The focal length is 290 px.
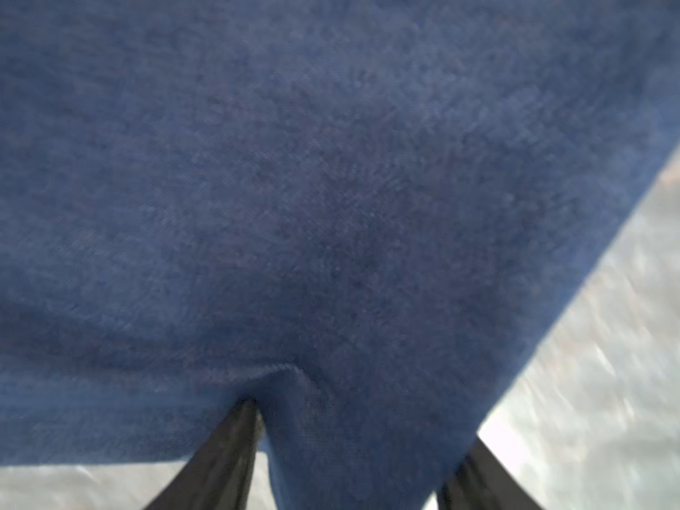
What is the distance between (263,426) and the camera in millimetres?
97

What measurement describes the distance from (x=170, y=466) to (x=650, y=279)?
0.195 m

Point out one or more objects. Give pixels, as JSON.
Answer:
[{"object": "trousers", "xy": [320, 199]}]

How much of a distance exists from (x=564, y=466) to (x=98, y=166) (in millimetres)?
190

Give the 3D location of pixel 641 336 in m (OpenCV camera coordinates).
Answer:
(0.114, 0.029, 0.110)

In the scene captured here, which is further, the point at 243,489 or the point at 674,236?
the point at 674,236

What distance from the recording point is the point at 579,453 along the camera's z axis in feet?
0.386

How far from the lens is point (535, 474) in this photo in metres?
0.119

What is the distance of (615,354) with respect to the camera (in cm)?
11.1

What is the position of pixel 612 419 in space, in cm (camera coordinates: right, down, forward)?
(10.8, 6.1, 11.6)

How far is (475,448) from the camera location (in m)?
0.071

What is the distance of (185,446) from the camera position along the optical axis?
0.102 meters

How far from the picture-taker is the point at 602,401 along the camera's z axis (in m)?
0.114

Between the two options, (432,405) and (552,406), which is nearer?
(432,405)

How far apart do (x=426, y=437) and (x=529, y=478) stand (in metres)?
0.078

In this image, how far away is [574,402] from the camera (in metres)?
0.114

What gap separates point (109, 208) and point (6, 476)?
12.6 cm
